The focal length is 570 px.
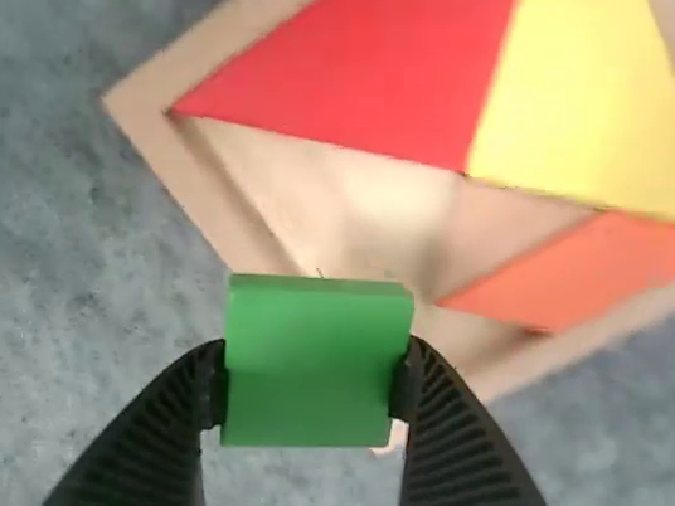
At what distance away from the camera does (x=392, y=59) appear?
0.438ft

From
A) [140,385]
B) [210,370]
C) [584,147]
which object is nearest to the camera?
[210,370]

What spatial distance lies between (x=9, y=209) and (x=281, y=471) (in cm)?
11.3

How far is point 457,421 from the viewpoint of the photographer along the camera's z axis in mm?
99

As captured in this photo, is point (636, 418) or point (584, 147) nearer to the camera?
point (584, 147)

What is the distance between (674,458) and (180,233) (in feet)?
0.58

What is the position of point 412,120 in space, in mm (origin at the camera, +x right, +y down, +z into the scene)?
(18, -32, 138)

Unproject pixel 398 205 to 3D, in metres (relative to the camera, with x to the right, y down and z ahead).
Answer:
(0.016, -0.012, 0.150)

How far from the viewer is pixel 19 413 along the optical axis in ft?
0.56

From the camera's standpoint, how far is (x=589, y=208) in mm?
151

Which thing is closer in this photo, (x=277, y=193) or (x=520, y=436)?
(x=277, y=193)

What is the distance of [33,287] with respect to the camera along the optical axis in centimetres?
15.6

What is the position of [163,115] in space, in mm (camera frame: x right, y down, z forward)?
(-41, -33, 134)

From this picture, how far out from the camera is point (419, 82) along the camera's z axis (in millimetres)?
136

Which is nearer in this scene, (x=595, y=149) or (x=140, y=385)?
(x=595, y=149)

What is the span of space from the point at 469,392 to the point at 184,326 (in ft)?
0.29

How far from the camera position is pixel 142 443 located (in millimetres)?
90

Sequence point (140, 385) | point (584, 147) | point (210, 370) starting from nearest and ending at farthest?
point (210, 370) < point (584, 147) < point (140, 385)

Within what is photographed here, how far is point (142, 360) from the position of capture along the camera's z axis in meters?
0.17

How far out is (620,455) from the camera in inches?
7.58

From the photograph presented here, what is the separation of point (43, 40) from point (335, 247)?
0.09 m

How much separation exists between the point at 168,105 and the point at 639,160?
115 mm

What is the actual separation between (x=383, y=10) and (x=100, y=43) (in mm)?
68
